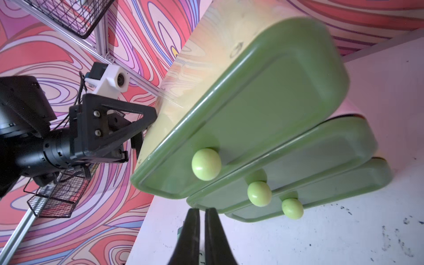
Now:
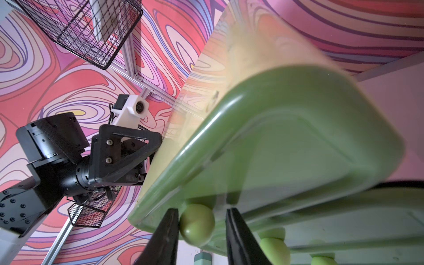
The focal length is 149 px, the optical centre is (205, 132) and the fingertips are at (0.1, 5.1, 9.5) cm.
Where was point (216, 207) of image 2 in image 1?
[221, 150]
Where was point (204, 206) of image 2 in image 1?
[211, 150]
